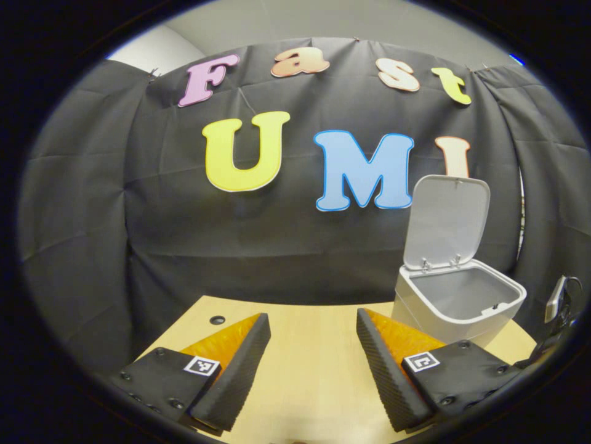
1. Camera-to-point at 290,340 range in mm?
499
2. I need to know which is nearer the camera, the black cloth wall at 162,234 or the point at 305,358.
point at 305,358
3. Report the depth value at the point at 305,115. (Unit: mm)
705
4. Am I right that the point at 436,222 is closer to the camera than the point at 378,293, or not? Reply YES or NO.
YES
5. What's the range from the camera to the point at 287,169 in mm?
731
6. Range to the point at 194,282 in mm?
797
